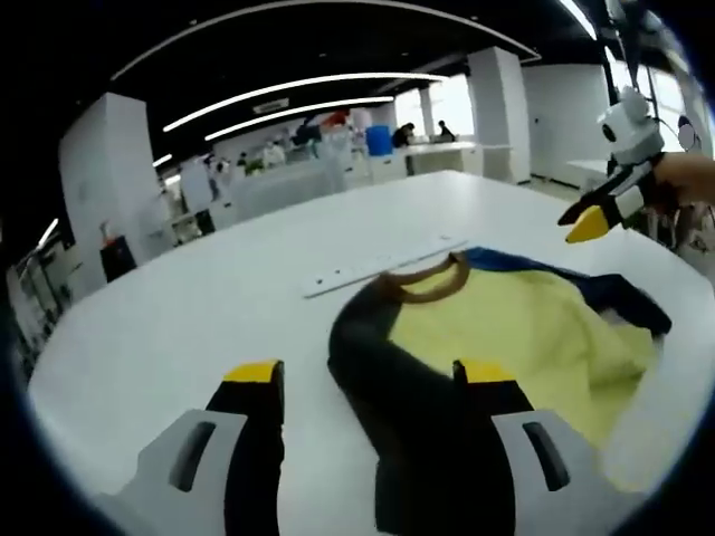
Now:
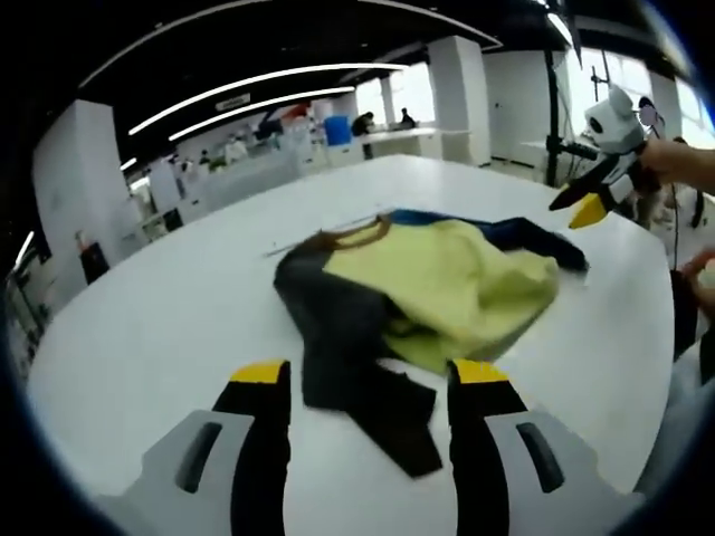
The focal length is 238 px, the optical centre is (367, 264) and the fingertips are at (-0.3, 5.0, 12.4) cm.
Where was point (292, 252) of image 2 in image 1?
[349, 306]
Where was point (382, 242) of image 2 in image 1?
[462, 295]
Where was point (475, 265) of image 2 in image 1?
[585, 343]
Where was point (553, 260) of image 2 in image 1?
[648, 333]
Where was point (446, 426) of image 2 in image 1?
out of view
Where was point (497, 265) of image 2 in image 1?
[607, 344]
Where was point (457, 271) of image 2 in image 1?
[562, 347]
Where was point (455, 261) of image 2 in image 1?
[557, 333]
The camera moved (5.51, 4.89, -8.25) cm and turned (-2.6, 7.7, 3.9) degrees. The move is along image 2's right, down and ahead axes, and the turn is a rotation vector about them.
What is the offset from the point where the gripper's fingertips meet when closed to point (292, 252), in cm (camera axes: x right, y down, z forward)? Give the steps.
In image 1: (349, 306)
Lens distortion: small
Corrected for the turn = (349, 306) rotated by (2.6, -7.7, -3.9) degrees = (319, 298)
Parallax in y = 298 - 252 = 46 px
Pixels from centre = 298 - 264 = 34 px
Depth = (focal length * move down - pixels from centre * move ahead) / parallax = (238 * 4.89 - 34 * (-8.25)) / 46 = (1163.82 - (-280.5)) / 46 = 1444.32 / 46 = 31.4 cm
Right of the camera: about -10.3 cm
Down from the camera: about -1.5 cm
From the fingertips = (right, down, depth) - fingertips = (-10.3, -1.5, 31.4) - (-0.3, 5.0, 12.4) = (-10.0, -6.5, 19.0) cm
Is that point where the fingertips would close? no
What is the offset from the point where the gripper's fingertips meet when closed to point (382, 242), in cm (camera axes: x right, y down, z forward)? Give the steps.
In image 1: (462, 295)
Lens distortion: too large to triangulate
Estimated depth: about 35.2 cm
Right of the camera = (x - centre x) * depth / focal length = (382 - 367) * 35.2 / 238 = 2.2 cm
Down from the camera = (y - centre y) * depth / focal length = (242 - 264) * 35.2 / 238 = -3.3 cm
From the fingertips = (right, down, depth) - fingertips = (2.2, -3.3, 35.2) - (-0.3, 5.0, 12.4) = (2.5, -8.3, 22.8) cm
Is that point where the fingertips would close? no
